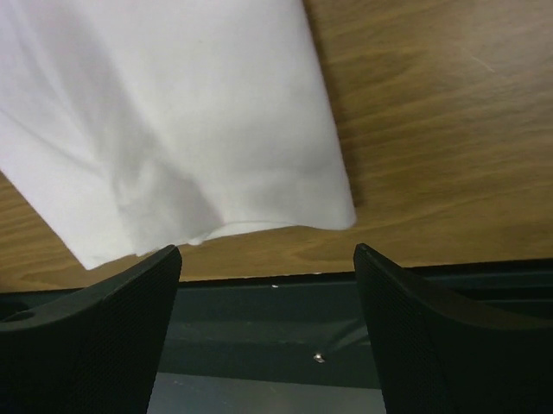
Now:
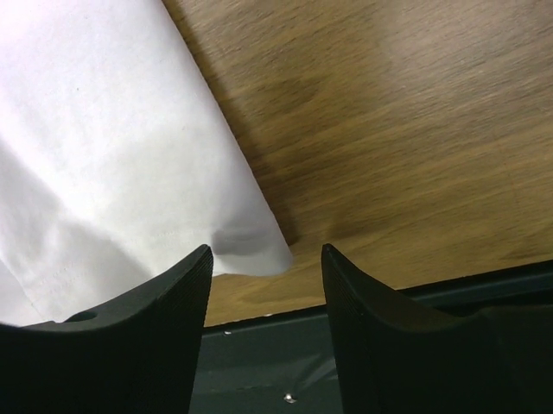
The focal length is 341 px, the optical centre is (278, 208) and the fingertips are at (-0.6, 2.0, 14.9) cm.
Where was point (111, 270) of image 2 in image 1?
[190, 208]
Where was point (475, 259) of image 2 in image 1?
[526, 244]
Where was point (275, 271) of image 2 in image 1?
[339, 226]
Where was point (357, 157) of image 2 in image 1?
[433, 131]
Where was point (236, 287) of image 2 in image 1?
[293, 242]
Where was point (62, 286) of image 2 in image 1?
[150, 214]
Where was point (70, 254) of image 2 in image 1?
[160, 188]
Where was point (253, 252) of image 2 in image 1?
[319, 209]
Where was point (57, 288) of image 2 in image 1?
[146, 215]
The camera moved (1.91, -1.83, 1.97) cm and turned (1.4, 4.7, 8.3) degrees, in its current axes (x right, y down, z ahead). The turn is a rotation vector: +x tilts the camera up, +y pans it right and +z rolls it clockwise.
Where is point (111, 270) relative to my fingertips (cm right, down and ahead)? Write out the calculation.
Match in image 1: (190, 208)
Lens distortion: small
Without the rotation = (190, 208) rotated by (-1.4, -4.7, -8.3) degrees = (161, 232)
Disparity in x = 161 − 111 = 50 px
Pixels from centre = 161 − 278 = -117 px
Depth = (focal length × move right − pixels from centre × move ahead) / disparity = (341 × 1.91 − (-117) × 1.97) / 50 = (651.31 − (-230.49)) / 50 = 881.8 / 50 = 17.6 cm
Right of the camera ≈ -8.8 cm
Down from the camera ≈ 3.2 cm
Offset = (right, down, depth) − fingertips = (-8.8, 3.2, 17.6) − (-0.6, 2.0, 14.9) = (-8.2, 1.2, 2.7) cm
If I closed now, would that point be between the fingertips? no
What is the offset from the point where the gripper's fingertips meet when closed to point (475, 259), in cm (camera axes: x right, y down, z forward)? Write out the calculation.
Match in image 1: (526, 244)
Lens distortion: small
Without the rotation = (526, 244) rotated by (-1.4, -4.7, -8.3) degrees = (489, 218)
Disparity in y = 218 − 259 = -41 px
Pixels from centre = 218 − 208 = 10 px
Depth = (focal length × move down − pixels from centre × move ahead) / disparity = (341 × (-1.83) − 10 × 1.97) / (-41) = (-624.03 − 19.7) / (-41) = -643.73 / (-41) = 15.7 cm
Right of the camera = (x − centre x) × depth / focal length = (475 − 278) × 15.7 / 341 = 9.1 cm
Down from the camera = (y − centre y) × depth / focal length = (259 − 208) × 15.7 / 341 = 2.3 cm
Offset = (right, down, depth) − fingertips = (9.1, 2.3, 15.7) − (-0.6, 2.0, 14.9) = (9.7, 0.3, 0.8) cm
If I closed now, would that point be between the fingertips? no
